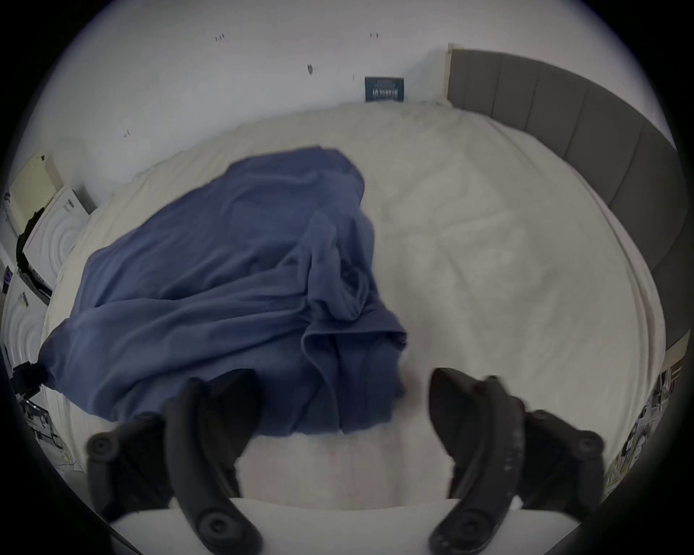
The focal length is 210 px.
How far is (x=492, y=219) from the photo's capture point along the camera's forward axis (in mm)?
178

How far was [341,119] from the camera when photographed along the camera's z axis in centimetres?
41.2

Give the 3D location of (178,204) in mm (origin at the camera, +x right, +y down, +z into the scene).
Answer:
(-251, -110, 224)

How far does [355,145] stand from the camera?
0.925 feet

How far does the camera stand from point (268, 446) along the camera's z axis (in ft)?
0.305

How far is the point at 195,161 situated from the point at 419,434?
25.44 inches

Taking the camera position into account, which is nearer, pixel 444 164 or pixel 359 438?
pixel 359 438

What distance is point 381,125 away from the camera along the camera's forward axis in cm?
34.8

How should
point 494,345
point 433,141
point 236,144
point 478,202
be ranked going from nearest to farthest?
point 494,345 < point 478,202 < point 433,141 < point 236,144

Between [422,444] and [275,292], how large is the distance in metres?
0.126

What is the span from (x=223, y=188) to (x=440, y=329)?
0.273m

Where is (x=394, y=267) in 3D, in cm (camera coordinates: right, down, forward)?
(3.6, -0.9, 15.6)

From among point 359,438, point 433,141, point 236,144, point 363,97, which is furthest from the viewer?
point 363,97

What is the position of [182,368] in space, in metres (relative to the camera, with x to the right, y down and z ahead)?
(-0.102, 0.056, 0.092)

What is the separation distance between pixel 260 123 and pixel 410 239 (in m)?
0.701

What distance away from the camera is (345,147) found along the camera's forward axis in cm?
28.0

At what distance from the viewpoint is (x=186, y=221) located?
184mm

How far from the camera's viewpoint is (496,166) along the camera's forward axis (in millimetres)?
237

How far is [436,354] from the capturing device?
0.119 metres

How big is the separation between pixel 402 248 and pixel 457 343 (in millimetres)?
87

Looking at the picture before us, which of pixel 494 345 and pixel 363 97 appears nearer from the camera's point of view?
pixel 494 345

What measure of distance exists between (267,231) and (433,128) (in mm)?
412

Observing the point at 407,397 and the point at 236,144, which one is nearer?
the point at 407,397
